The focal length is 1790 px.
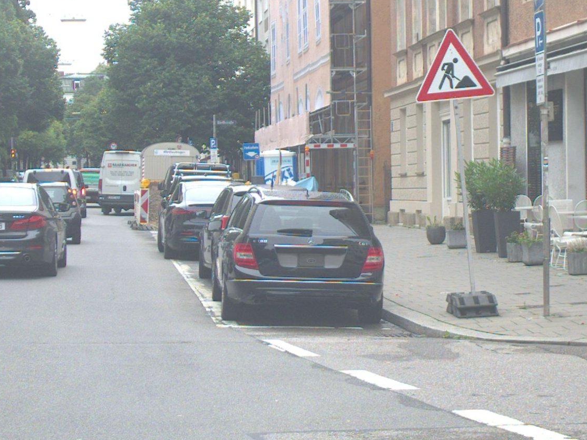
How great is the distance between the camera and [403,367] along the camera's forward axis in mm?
14908

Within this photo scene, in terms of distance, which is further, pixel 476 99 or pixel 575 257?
pixel 575 257

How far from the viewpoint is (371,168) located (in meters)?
54.1

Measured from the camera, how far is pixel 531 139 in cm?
3583

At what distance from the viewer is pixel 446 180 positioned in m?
45.1

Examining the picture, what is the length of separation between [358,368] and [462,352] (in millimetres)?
1676

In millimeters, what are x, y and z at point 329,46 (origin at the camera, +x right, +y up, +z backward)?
(1176, 5612, -58532)

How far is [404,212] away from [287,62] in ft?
75.1

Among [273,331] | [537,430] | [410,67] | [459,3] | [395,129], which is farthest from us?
[395,129]

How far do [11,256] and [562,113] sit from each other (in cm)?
1159

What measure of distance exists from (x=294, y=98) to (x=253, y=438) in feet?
202

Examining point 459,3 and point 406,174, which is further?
point 406,174

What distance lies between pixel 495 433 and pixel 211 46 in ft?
228

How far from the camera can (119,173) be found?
73634mm

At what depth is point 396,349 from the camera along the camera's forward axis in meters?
16.4

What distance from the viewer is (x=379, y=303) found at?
18.9m

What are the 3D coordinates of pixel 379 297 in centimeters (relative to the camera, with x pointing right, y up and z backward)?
(90, -81, -1892)

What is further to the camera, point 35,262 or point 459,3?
point 459,3

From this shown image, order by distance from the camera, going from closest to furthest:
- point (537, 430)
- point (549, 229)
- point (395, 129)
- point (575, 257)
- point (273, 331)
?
point (537, 430) → point (273, 331) → point (575, 257) → point (549, 229) → point (395, 129)

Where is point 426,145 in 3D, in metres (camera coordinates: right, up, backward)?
(3.55, 1.97, -47.86)

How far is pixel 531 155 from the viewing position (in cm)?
3459

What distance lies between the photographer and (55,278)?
26.4 meters

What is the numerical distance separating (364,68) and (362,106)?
2291 millimetres
